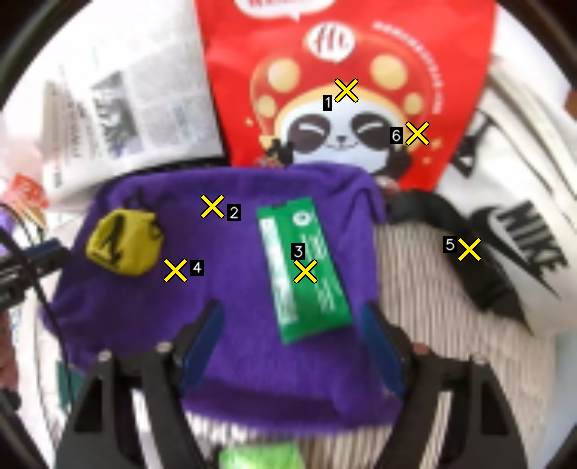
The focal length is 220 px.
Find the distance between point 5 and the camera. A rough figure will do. ~162 millimeters
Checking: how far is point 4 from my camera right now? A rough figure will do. ~187 millimeters
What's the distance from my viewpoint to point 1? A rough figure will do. ~135 millimeters
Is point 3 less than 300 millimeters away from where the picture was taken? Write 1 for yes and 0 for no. 1
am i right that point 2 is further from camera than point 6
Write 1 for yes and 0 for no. 1
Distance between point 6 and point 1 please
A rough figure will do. ~71 millimeters
